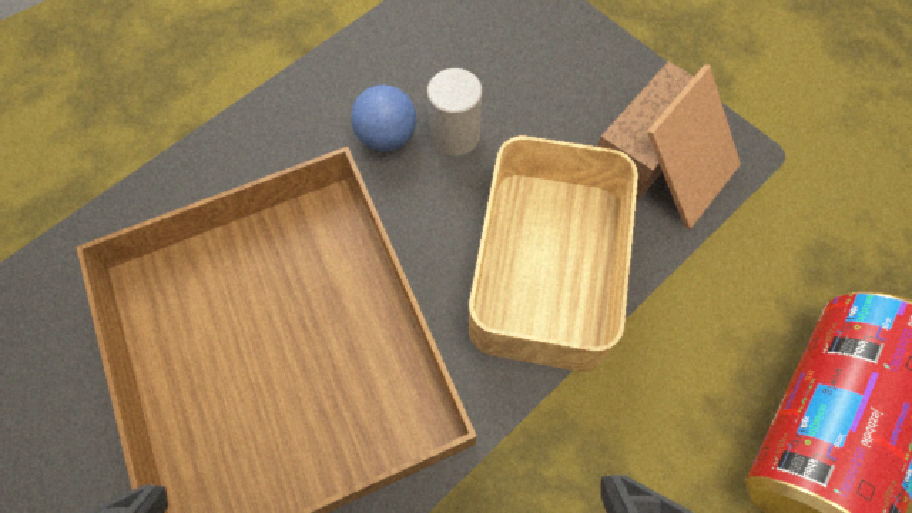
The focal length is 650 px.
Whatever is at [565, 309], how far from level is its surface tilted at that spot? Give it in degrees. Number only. 0
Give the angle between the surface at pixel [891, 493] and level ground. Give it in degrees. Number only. 25
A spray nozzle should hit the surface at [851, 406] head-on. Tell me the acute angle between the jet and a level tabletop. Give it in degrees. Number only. 64
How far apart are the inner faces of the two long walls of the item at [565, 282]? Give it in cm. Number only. 7.9
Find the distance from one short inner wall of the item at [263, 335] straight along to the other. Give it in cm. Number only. 18.7
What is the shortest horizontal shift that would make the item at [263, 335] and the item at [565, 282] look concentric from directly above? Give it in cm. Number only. 17.1
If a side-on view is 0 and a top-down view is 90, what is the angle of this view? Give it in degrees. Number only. 66
